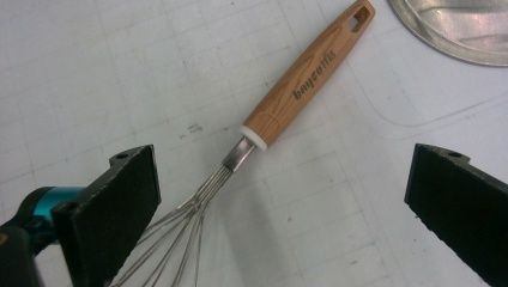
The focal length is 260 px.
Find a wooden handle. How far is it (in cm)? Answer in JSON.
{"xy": [302, 80], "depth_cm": 15.1}
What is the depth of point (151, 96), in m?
0.174
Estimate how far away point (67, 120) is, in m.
0.174
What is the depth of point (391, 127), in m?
0.163
